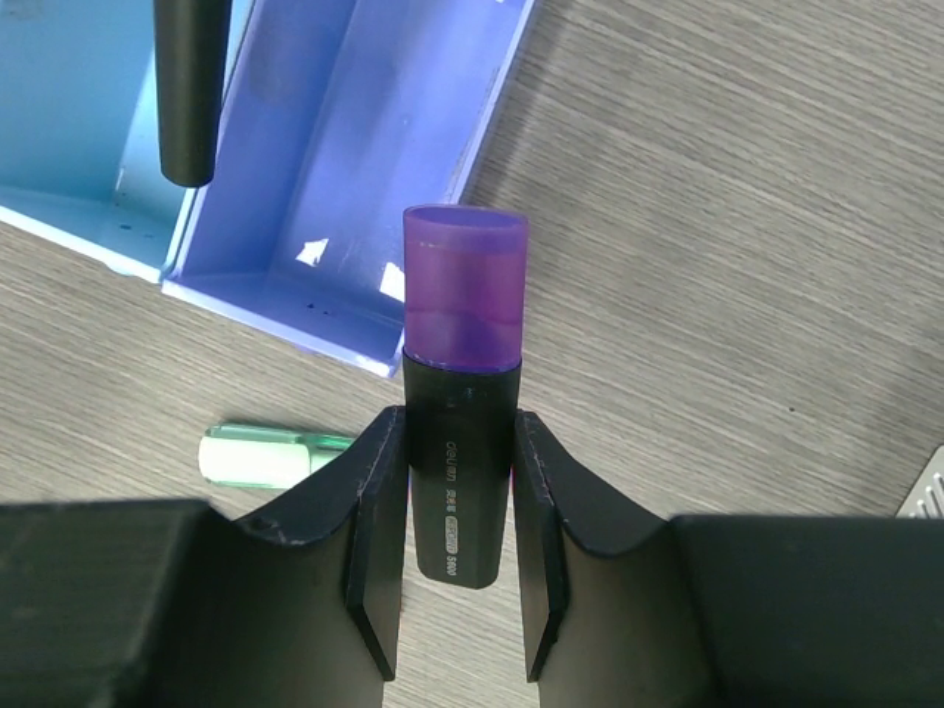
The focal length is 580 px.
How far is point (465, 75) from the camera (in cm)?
22.8
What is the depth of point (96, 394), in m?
0.260
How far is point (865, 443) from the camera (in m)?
0.243
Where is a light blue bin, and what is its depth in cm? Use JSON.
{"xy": [83, 185], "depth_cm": 22.4}
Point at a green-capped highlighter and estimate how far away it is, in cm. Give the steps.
Pixel: (241, 456)
Edges: (271, 487), (277, 430)
Size in the image = √((277 - 271)² + (487 - 430)²) = 57 px
Real size ≈ 2.5 cm
Depth = focal length × real size / size in the image = 580 × 2.5 / 57 = 25.4 cm
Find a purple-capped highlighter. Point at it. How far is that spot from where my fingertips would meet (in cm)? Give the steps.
Where the fingertips would meet: pixel (463, 423), depth ≈ 14.9 cm
Purple-capped highlighter: pixel (466, 251), depth ≈ 11.1 cm
Forward = object depth - fingertip depth = 11.1 - 14.9 = -3.8 cm
Right of the fingertips ≈ 0.1 cm
Down from the fingertips ≈ -3.8 cm
Straight-line distance = √(forward² + right² + down²) = √((-3.8)² + 0.1² + (-3.8)²) = 5.4 cm
